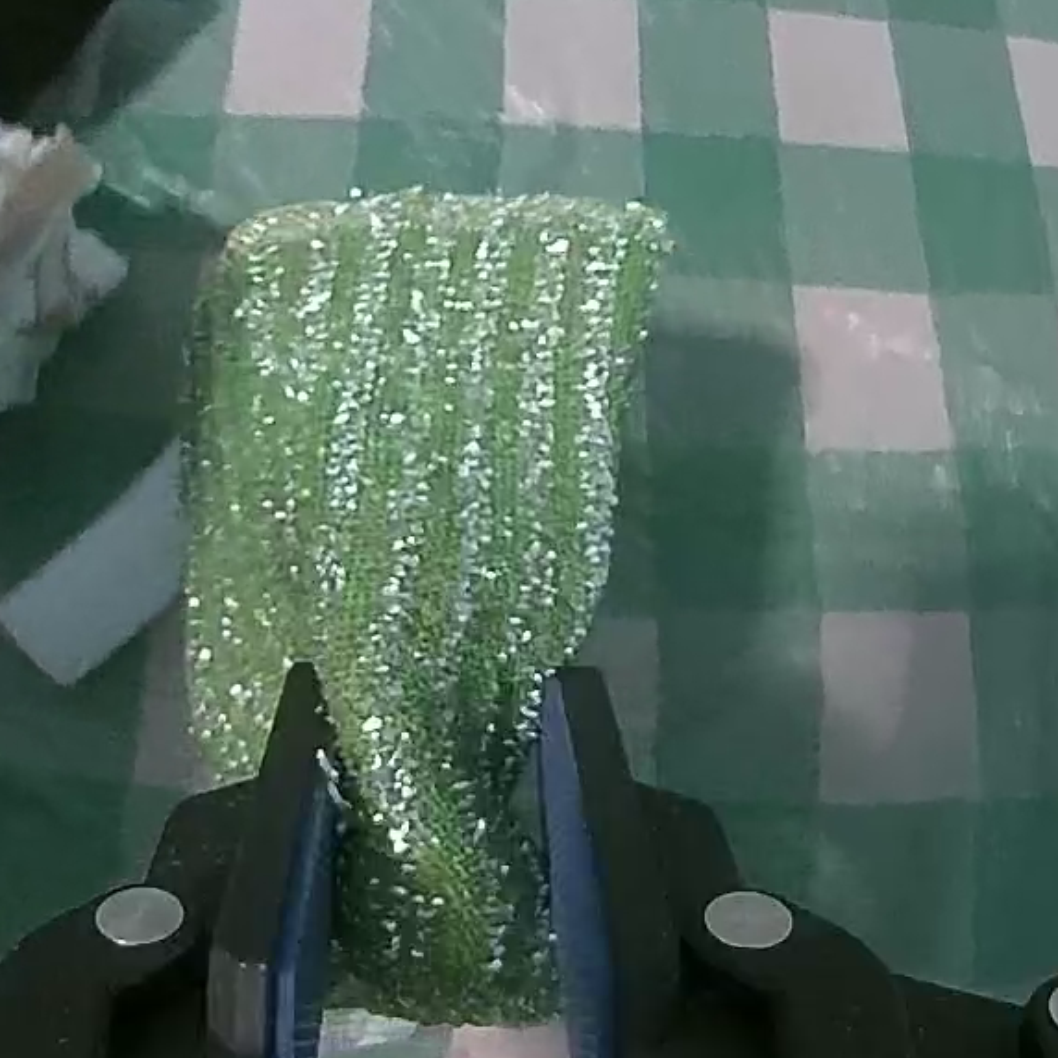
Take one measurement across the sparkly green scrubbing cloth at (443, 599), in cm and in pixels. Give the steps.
True size: about 4.6 cm
Edges: (188, 561), (587, 621)
Size in pixels = sqrt((587 - 188)^2 + (621 - 561)^2) = 403 px
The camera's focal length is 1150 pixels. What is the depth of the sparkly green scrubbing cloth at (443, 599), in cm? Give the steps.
Distance from the camera = focal length * true size / size in pixels = 1150 * 4.6 / 403 = 13.1 cm
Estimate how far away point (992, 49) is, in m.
0.239
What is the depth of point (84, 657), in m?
0.187
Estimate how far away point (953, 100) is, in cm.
23.6
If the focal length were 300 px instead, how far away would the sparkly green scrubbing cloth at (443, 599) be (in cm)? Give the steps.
Distance from the camera = focal length * true size / size in pixels = 300 * 4.6 / 403 = 3.4 cm
